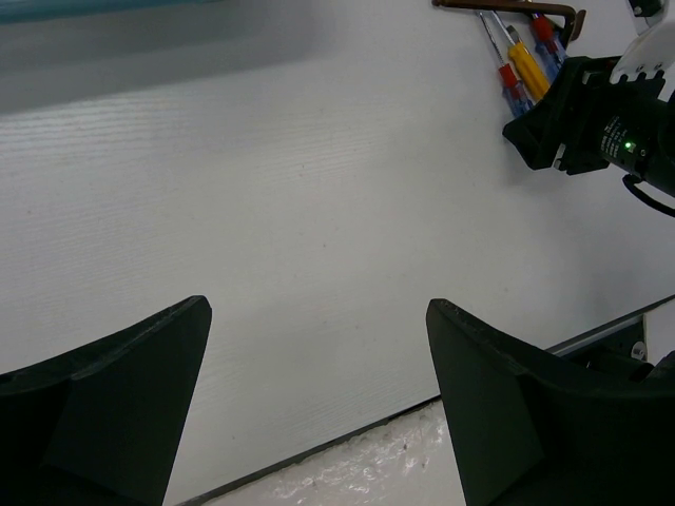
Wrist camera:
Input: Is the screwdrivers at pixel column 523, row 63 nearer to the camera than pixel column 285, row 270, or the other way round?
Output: I'd say pixel column 285, row 270.
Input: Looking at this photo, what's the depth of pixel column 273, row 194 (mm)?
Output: Approximately 361mm.
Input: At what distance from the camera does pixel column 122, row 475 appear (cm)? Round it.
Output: The camera is 9cm from pixel column 122, row 475.
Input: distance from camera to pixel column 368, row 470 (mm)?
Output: 427mm.
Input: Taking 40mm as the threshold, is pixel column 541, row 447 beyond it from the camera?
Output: yes
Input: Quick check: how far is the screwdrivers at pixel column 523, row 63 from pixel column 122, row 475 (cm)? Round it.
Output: Close to 50cm.
